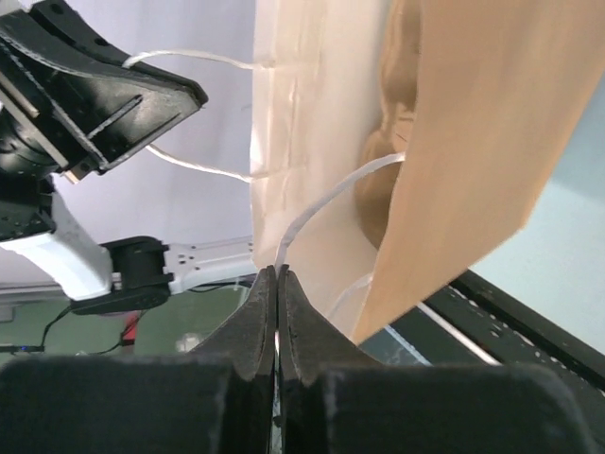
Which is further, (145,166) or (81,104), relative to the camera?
(145,166)

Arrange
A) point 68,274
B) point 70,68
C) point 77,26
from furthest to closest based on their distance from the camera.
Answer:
point 68,274 → point 77,26 → point 70,68

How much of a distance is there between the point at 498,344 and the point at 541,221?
163mm

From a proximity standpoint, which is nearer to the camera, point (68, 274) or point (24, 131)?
point (24, 131)

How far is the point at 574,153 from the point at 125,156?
1.528 ft

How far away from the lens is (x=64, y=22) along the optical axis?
0.241 metres

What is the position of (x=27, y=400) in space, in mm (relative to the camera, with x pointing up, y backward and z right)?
(-13, -30, -21)

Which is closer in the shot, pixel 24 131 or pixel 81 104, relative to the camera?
pixel 81 104

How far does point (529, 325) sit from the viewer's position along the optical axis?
50.0 centimetres

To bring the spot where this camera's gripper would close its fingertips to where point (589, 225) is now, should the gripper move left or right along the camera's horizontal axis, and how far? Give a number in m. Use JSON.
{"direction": "right", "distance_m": 0.318}

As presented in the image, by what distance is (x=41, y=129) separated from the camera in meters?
0.244

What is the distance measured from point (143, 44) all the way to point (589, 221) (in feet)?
2.318

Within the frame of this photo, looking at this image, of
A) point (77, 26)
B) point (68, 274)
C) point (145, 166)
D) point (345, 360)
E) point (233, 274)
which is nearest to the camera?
point (345, 360)

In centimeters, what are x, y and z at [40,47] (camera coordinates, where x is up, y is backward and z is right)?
(10.3, -22.4, -15.0)

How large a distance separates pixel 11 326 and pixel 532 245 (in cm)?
87.8

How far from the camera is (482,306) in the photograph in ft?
1.799

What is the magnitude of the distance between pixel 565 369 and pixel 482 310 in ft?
0.363

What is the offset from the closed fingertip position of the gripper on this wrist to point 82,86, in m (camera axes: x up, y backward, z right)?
(0.103, -0.091, -0.125)

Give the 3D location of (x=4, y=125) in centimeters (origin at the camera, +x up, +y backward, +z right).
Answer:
(7.3, -28.0, -21.5)

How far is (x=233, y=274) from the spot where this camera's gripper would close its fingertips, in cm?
47.5

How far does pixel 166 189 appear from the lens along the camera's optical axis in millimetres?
836

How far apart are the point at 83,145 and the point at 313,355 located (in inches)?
9.51

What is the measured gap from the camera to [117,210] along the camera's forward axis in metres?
0.799

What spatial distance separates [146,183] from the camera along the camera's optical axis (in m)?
0.806

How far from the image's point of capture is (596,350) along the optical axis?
44.5 centimetres

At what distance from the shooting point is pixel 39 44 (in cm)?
22.5

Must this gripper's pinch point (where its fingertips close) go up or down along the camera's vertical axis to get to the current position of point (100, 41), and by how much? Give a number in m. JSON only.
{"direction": "up", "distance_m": 0.134}
